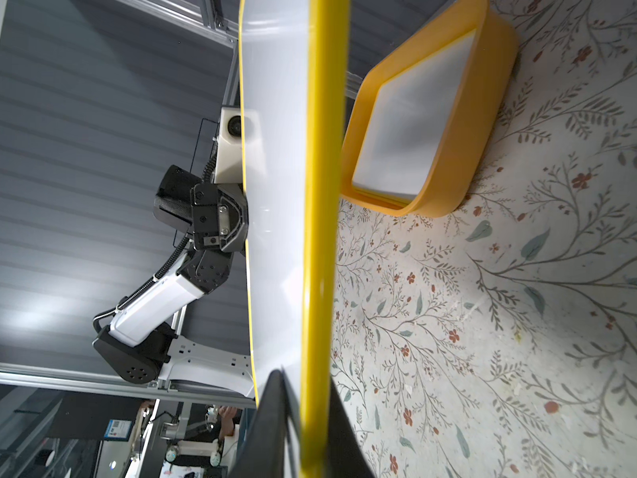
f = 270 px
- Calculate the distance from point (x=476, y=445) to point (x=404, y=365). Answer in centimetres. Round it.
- I'd say 12 centimetres.
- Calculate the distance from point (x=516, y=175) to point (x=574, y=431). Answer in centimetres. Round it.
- I'd say 21 centimetres.
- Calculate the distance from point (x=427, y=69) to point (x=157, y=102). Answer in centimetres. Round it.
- I'd say 69 centimetres.
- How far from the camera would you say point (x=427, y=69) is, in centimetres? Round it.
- Roughly 41 centimetres.
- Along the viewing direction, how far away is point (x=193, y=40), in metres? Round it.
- About 0.71 metres.
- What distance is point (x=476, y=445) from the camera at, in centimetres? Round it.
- It's about 26 centimetres away.
